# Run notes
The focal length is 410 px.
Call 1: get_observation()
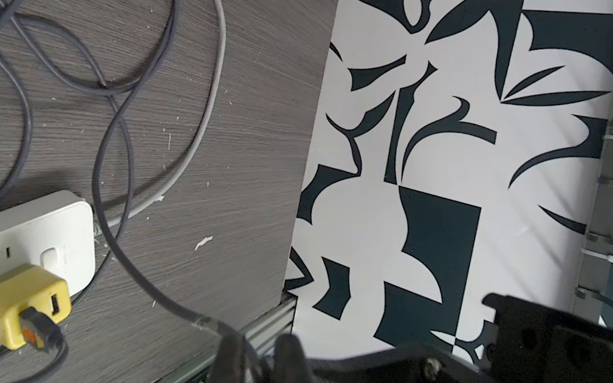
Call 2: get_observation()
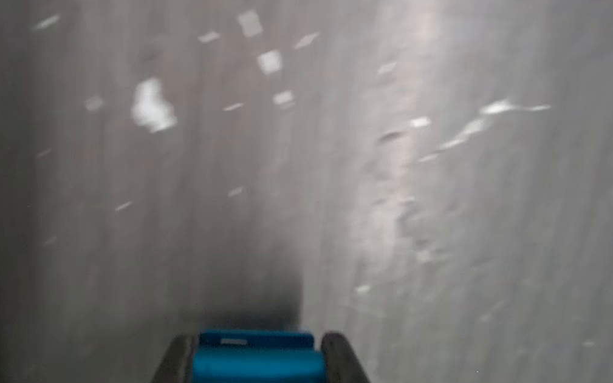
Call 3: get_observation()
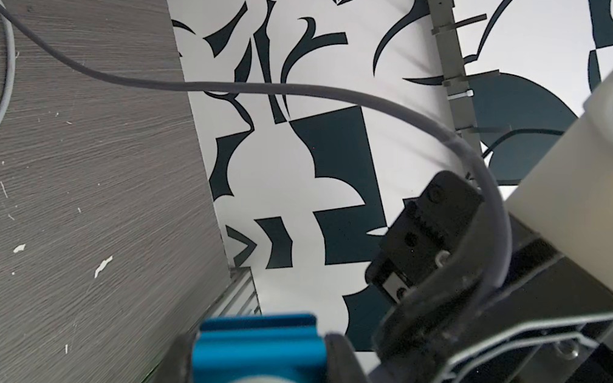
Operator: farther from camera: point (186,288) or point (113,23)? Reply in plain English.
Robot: Point (186,288), I'd say.
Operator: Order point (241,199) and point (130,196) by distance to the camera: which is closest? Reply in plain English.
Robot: That would be point (130,196).
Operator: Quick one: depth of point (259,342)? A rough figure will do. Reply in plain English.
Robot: Somewhere near 8 cm.
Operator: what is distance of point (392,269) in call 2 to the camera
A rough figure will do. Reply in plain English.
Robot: I'd say 11 cm.
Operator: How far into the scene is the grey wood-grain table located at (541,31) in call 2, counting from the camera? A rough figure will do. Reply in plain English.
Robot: Approximately 10 cm.
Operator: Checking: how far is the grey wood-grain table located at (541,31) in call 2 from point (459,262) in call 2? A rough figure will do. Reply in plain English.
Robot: Close to 6 cm.
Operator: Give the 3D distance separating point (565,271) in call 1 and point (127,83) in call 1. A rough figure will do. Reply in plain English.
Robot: Straight line: 68 cm.
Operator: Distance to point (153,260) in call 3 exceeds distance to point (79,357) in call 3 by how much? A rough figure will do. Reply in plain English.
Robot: That's about 14 cm.
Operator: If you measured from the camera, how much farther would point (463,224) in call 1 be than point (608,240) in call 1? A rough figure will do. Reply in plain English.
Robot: The gap is 11 cm.
